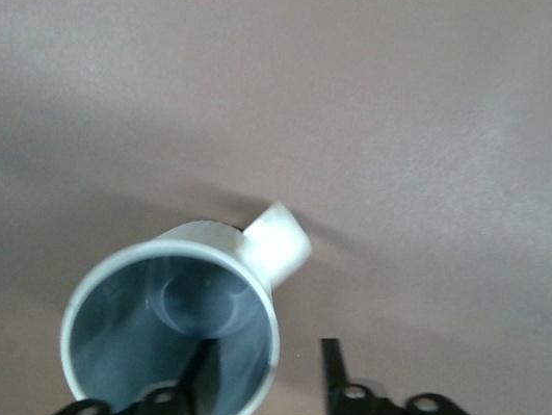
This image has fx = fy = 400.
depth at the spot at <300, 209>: 0.240 metres
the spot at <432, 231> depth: 0.241 metres
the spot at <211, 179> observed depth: 0.238 metres
